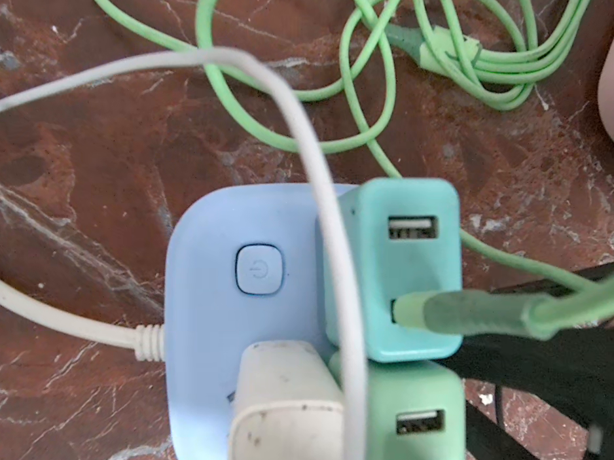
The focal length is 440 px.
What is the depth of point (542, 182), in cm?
19.8
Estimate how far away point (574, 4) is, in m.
0.190
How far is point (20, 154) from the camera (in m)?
0.156
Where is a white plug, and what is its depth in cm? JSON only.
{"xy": [286, 405], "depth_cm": 8.6}
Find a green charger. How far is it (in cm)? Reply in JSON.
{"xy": [417, 438], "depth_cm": 10.6}
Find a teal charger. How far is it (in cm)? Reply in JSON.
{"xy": [400, 214], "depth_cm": 10.4}
